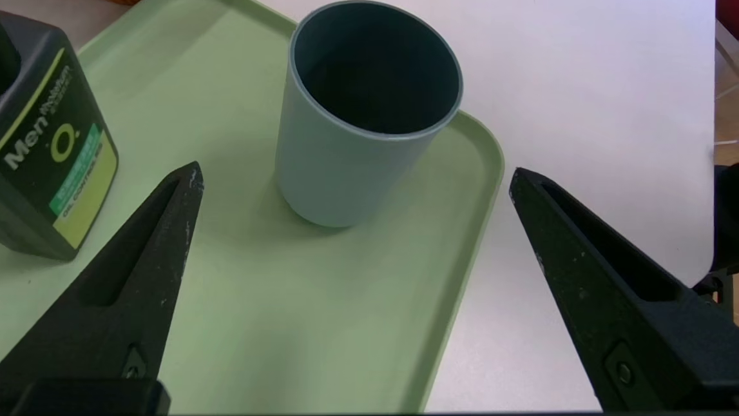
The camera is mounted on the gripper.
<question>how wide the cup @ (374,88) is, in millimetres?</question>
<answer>64mm</answer>
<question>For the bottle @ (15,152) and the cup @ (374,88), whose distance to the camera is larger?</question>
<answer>the cup</answer>
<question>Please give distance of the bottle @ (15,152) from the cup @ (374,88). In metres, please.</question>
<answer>0.155m</answer>
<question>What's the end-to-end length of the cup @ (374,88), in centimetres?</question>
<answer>10.9cm</answer>
